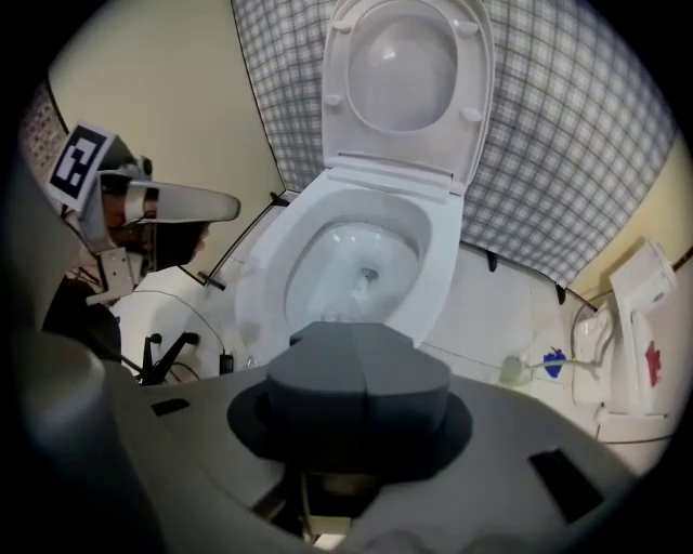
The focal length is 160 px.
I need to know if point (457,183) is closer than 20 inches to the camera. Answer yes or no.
yes
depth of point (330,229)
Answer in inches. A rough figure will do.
It's about 18 inches away.
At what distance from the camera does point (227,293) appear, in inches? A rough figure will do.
29 inches from the camera.
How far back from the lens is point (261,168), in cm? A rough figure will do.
87 centimeters or so.
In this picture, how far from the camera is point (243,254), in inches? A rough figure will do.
Close to 34 inches.
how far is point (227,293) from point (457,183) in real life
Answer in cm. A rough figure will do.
I get 103 centimeters.
